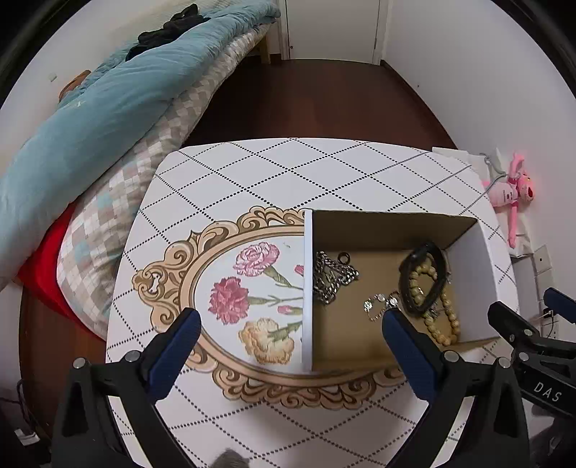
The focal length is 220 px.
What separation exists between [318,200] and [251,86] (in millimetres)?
1474

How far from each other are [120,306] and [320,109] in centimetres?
125.3

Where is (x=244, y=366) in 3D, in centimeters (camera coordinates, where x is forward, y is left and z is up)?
(18.3, 4.3, -11.5)

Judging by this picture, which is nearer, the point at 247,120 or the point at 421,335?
the point at 421,335

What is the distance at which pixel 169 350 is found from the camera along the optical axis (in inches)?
2.88

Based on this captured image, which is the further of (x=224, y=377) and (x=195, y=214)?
(x=195, y=214)

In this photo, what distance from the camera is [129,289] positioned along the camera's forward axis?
0.713 ft

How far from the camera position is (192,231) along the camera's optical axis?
248 mm

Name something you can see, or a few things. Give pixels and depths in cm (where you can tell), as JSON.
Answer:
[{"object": "floral medallion", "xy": [248, 287], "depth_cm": 21.7}, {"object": "open cardboard box", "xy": [307, 287], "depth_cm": 14.3}, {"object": "teal quilt", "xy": [108, 108]}, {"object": "wooden bead bracelet", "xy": [438, 324]}, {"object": "black smartwatch", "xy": [422, 281], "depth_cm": 20.5}, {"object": "table", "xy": [288, 173], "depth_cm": 27.8}]

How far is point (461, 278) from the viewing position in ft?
0.607

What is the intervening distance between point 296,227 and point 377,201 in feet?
0.350

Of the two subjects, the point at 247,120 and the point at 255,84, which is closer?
the point at 247,120

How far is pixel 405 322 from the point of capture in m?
0.090

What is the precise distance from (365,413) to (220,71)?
88.6 centimetres

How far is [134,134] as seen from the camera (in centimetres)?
29.6

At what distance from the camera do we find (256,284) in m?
0.218

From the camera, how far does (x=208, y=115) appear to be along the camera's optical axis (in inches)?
42.86

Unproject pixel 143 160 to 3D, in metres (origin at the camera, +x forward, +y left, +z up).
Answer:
(0.317, 0.268, 0.155)
